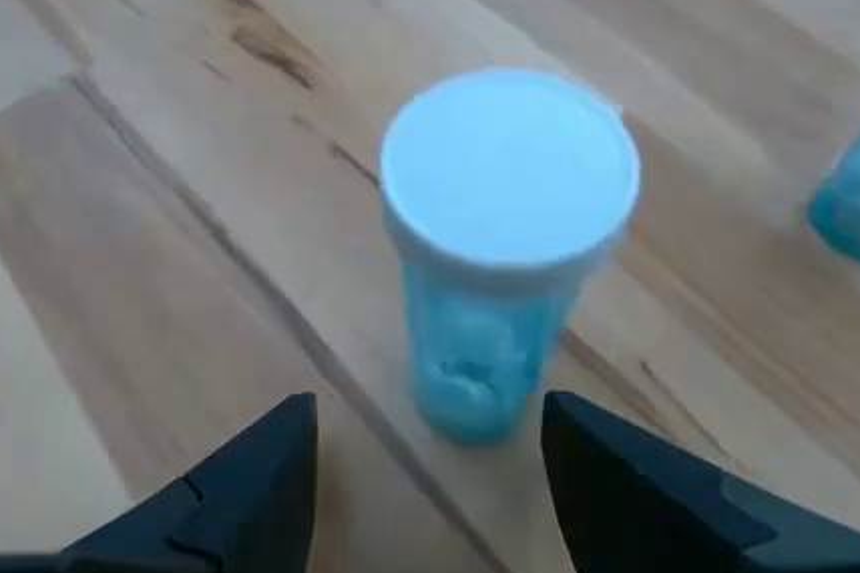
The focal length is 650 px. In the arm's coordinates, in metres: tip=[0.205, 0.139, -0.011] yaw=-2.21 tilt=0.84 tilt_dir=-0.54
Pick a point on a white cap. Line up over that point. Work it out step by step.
White cap: pixel (505, 246)
Spot straight below the gripper: (440, 418)
Gap right in the picture ≈ 0.006 m
Gap up in the picture ≈ 0.000 m
Picture right, in the arm's axes = (cos(yaw), sin(yaw)) = (cos(-2.21), sin(-2.21)) = (-0.597, -0.803)
Picture up, in the arm's axes = (-sin(yaw), cos(yaw)) = (0.803, -0.597)
Move = gap right × picture right + gap up × picture up = 0.006 × (-0.597, -0.803) + 0.000 × (0.803, -0.597) = (-0.004, -0.005) m
New position = tip + move = (0.205, 0.139) + (-0.004, -0.005) = (0.201, 0.134) m
Distance to move = √((-0.004)² + (-0.005)²) = 0.006 m
Lined up to begin with (within 0.02 m)? 0.006 < 0.02, so yes
